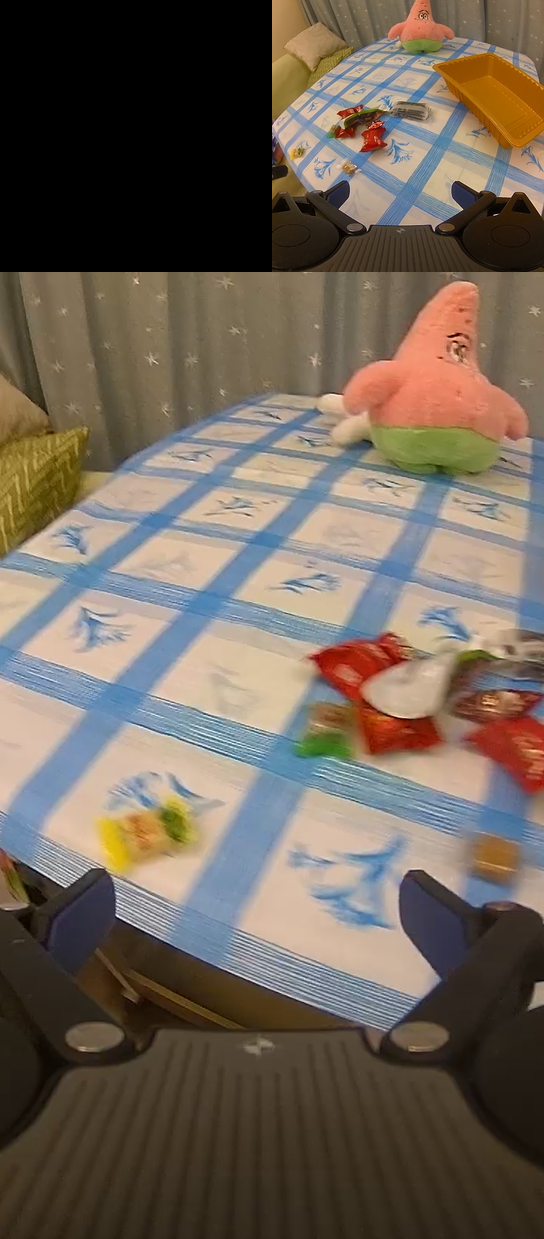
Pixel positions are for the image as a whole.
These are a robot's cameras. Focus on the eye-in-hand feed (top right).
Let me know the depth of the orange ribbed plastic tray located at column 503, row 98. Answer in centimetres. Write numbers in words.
Thirty-three centimetres
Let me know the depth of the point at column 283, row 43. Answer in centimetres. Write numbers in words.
Ninety-five centimetres
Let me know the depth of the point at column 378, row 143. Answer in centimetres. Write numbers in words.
Twenty-seven centimetres
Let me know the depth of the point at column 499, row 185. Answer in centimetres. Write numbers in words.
Twenty-one centimetres
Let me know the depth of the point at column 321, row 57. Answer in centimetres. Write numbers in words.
One hundred one centimetres
